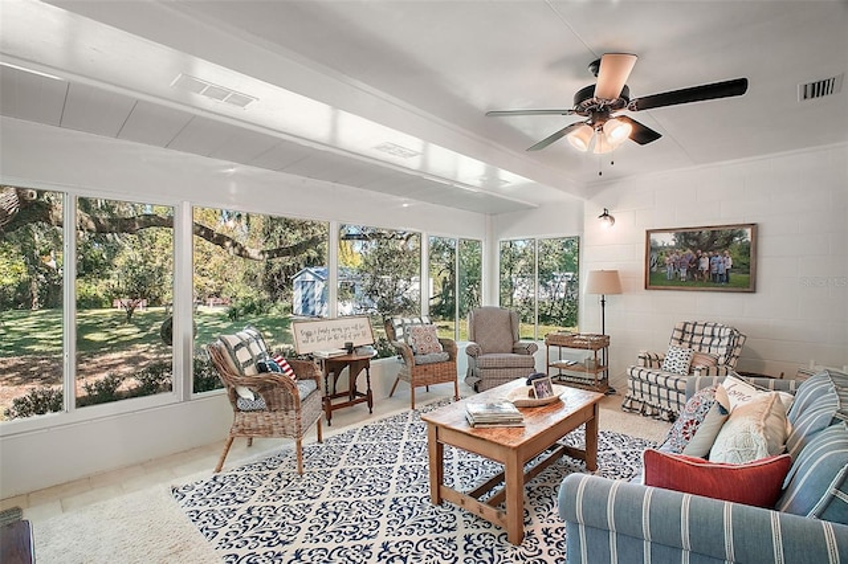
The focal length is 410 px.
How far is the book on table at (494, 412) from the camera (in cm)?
238.3
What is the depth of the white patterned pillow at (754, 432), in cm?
154.8
